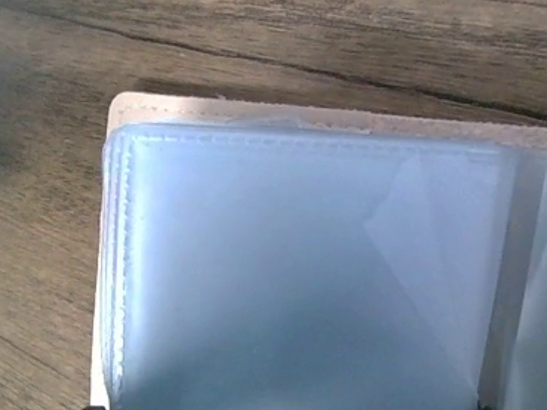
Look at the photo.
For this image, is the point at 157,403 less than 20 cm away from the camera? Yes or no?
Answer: yes
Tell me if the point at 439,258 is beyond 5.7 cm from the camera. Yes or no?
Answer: yes
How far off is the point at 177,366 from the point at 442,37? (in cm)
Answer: about 7.1 cm
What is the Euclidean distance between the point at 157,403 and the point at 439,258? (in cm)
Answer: about 4.8 cm
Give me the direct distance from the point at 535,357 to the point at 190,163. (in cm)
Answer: about 6.5 cm
